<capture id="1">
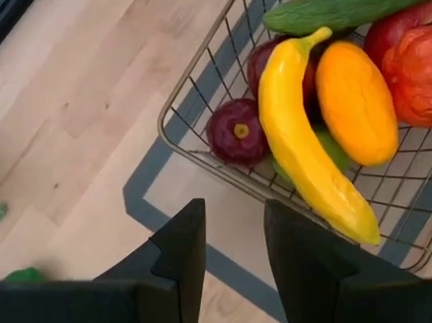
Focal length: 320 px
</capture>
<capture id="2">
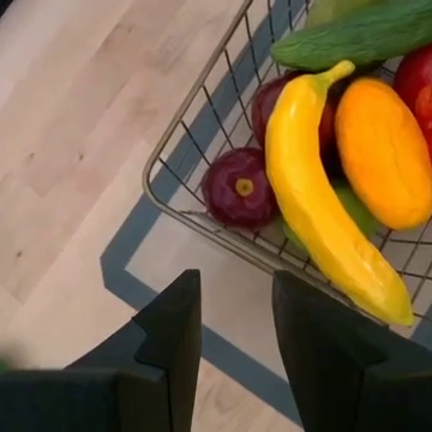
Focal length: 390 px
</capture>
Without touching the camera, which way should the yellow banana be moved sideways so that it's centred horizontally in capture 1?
left
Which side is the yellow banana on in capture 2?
right
